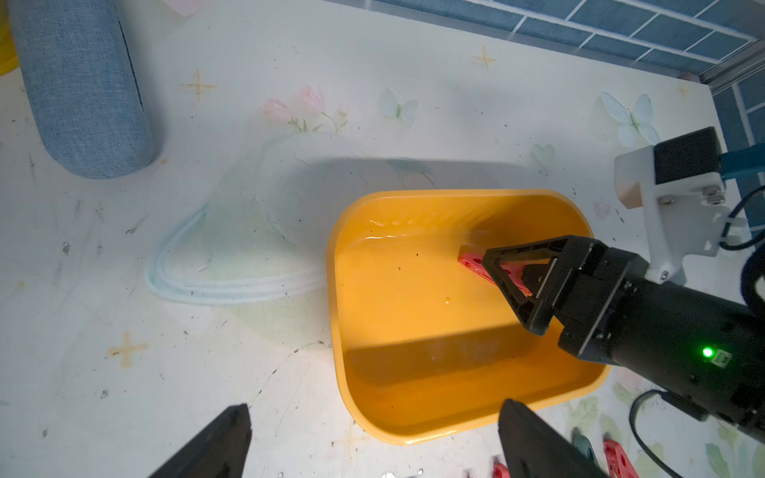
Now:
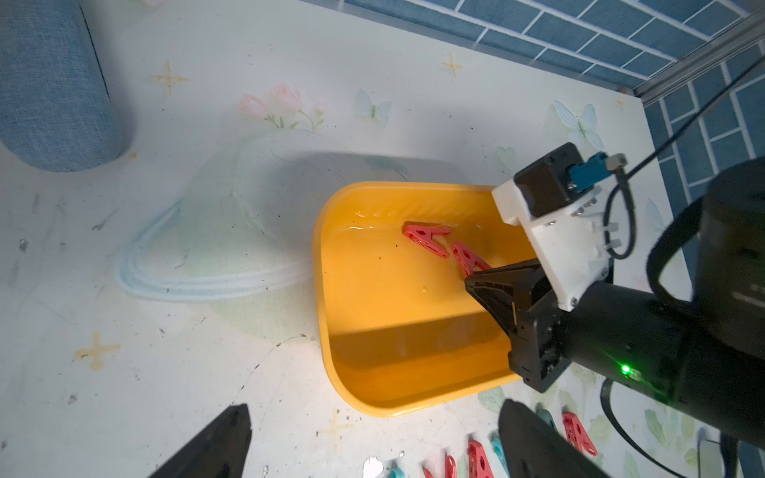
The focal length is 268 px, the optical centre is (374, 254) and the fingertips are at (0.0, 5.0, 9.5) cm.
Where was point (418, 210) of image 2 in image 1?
[440, 218]
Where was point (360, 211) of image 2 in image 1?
[379, 220]
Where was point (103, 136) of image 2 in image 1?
[135, 144]
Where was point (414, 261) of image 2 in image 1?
[436, 271]
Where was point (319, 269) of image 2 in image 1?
[334, 281]
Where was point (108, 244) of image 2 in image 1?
[139, 247]
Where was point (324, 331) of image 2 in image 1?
[338, 344]
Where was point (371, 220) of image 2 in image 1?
[390, 229]
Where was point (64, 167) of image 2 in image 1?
[101, 175]
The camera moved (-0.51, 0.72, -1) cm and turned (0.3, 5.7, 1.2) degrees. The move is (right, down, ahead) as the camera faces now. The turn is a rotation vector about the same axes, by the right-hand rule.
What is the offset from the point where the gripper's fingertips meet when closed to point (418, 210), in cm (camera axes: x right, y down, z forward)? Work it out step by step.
Same point in image 1: (440, 218)
Lens distortion: small
Corrected for the turn = (440, 218) rotated by (-0.3, -5.7, -1.2) degrees = (412, 219)
Parallax in y = 219 − 210 = 9 px, too small to triangulate
Estimated depth ≈ 27.0 cm
Right of the camera ≈ 4.4 cm
Down from the camera ≈ -4.1 cm
From the fingertips = (right, down, depth) − fingertips = (4.4, -4.1, 27.0) − (0.0, 5.0, 9.5) = (4.4, -9.1, 17.5) cm
If I closed now, would that point be between the fingertips? no
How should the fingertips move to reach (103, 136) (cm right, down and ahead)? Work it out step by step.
Same point in image 1: (135, 144)
Lens distortion: small
Corrected for the turn = (135, 144) rotated by (-0.3, -5.7, -1.2) degrees = (80, 140)
Parallax in x = 80 − 103 = -23 px
Pixels from centre = 80 − 374 = -294 px
Depth = (focal length × move right − pixels from centre × move ahead) ÷ parallax = (268 × (-0.51) − (-294) × (-1)) ÷ (-23) = (-136.68 − 294) ÷ (-23) = -430.68 ÷ (-23) = 18.7 cm
Right of the camera ≈ -18.9 cm
Down from the camera ≈ -7.8 cm
From the fingertips = (right, down, depth) − fingertips = (-18.9, -7.8, 18.7) − (0.0, 5.0, 9.5) = (-18.9, -12.8, 9.2) cm
If I closed now, would that point be between the fingertips? no
